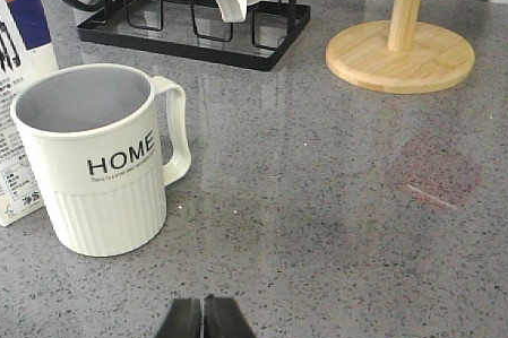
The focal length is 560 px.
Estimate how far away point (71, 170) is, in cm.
31.4
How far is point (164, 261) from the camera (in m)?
0.35
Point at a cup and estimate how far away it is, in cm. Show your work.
Pixel: (86, 119)
Edges: (84, 66), (148, 240)
Span in pixels = sqrt((148 - 84)^2 + (240 - 66)^2) = 185 px
Actual span: about 12.0 cm
Distance = focal length * actual span / span in pixels = 560 * 12.0 / 185 = 36.3 cm
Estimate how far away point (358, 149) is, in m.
0.43
